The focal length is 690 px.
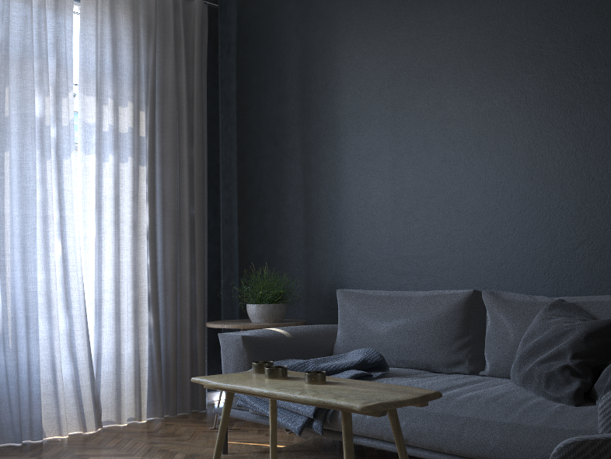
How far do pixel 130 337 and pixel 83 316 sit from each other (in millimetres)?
367

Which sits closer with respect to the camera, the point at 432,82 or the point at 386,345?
the point at 386,345

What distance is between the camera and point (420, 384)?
2.80 metres

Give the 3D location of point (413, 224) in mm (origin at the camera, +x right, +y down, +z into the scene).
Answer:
(582, -27, 3750)

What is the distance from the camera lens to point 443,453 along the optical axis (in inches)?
97.6

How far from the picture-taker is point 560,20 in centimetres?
320

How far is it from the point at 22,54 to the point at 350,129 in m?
1.91

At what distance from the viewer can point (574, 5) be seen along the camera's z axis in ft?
10.3

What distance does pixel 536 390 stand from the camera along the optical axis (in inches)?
96.7

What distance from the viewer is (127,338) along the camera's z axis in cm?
415

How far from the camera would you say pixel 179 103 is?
4564 millimetres

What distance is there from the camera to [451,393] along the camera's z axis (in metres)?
2.64

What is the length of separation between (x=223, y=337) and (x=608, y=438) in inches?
97.3

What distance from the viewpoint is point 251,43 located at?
4.80 meters

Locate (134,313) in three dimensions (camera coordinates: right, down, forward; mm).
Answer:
(-1060, 517, 4234)

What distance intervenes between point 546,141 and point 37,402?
294 cm

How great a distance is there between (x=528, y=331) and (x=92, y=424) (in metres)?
2.52

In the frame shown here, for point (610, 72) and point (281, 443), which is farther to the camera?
point (281, 443)

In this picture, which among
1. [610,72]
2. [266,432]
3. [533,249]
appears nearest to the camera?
[610,72]

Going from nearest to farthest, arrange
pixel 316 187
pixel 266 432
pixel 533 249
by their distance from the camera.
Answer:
pixel 533 249 → pixel 266 432 → pixel 316 187

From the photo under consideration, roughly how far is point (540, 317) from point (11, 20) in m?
3.18

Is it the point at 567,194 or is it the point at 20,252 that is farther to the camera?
the point at 20,252

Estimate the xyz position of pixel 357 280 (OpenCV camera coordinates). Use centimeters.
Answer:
(30, 30, 402)
